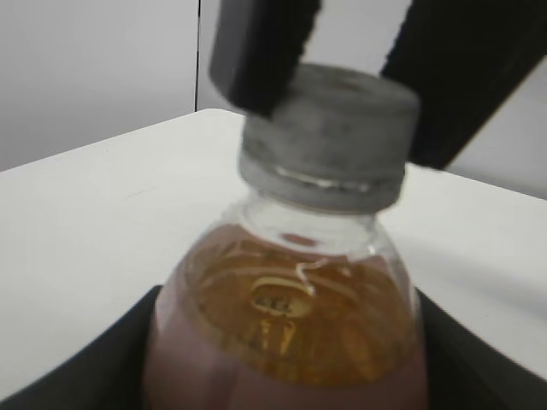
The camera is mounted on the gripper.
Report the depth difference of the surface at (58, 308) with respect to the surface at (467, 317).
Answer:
-4.9 cm
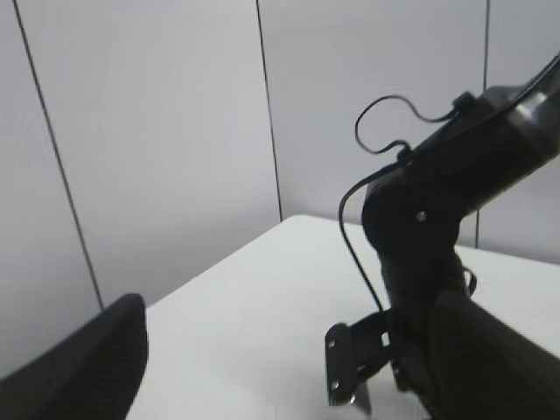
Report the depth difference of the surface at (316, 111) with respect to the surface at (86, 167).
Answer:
23.7 cm
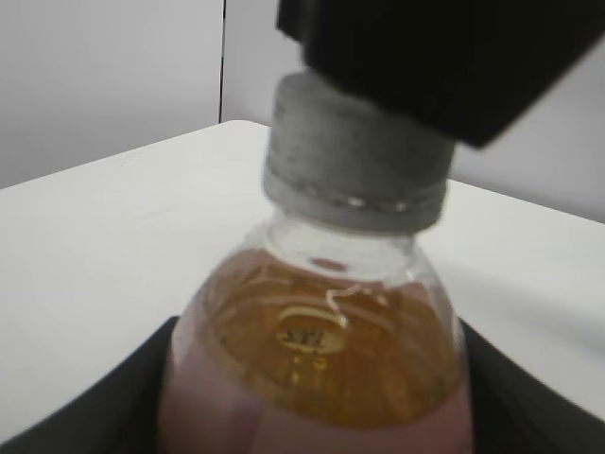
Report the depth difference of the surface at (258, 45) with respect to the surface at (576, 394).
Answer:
43.9 cm
